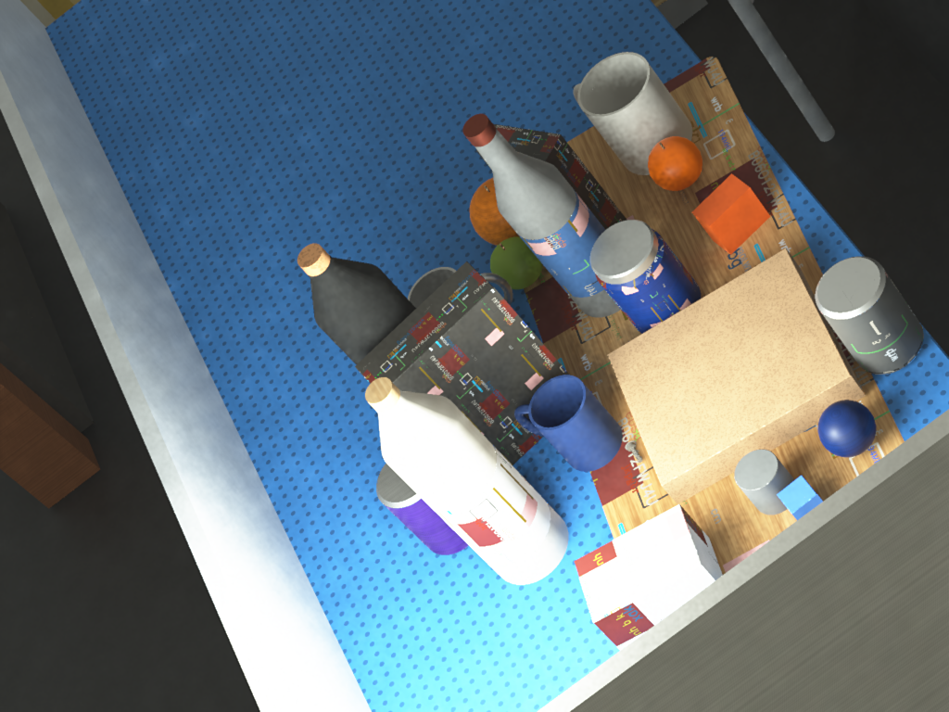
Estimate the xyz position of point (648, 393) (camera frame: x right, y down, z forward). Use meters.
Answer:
(0.180, 0.039, 2.619)

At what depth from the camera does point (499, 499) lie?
2516 millimetres

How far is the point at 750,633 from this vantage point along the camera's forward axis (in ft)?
6.92

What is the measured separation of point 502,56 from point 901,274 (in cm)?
97.9

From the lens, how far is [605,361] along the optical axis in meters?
2.73

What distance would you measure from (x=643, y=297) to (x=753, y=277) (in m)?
0.12

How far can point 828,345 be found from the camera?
2534 millimetres

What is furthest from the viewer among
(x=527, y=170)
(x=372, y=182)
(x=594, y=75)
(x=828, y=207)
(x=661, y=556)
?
(x=828, y=207)

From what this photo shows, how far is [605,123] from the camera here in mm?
2791

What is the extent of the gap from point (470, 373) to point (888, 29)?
1.74 metres

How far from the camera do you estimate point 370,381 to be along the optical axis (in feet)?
8.48

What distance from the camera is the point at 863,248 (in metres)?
3.89

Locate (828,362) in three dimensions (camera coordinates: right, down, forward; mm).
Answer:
(354, 6, 2522)

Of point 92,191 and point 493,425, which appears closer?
point 493,425

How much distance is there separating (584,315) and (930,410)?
1.506ft

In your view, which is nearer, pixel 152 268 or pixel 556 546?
pixel 556 546

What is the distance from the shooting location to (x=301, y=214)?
10.247 ft
